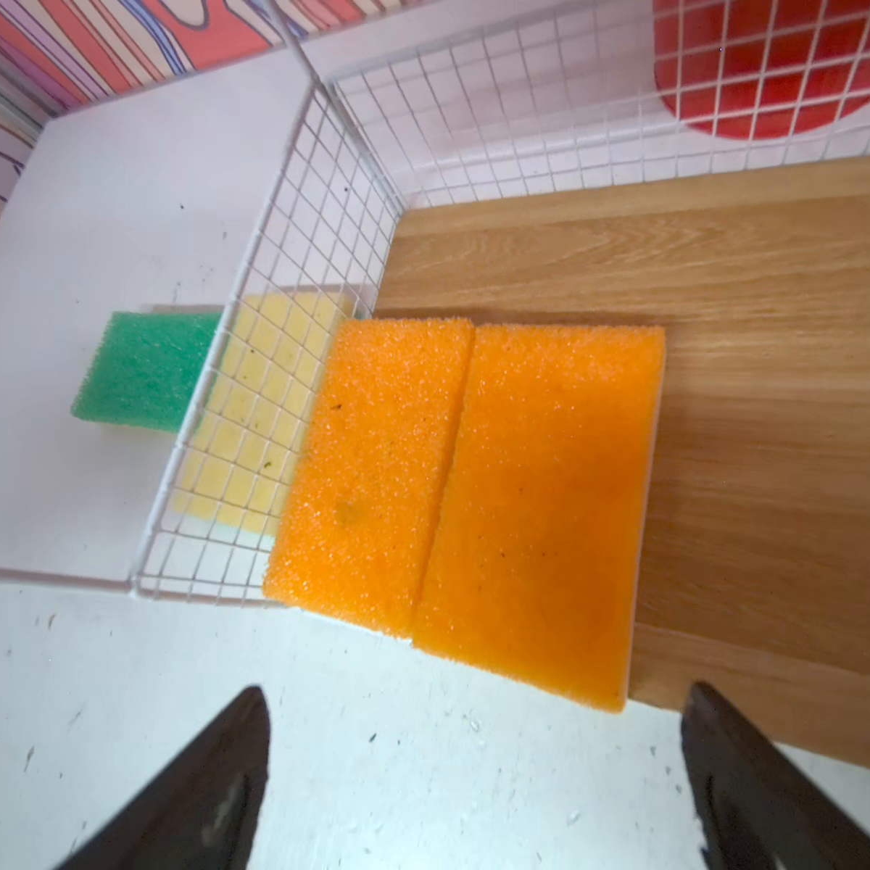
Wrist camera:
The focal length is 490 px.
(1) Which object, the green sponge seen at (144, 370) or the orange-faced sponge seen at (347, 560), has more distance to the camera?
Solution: the green sponge
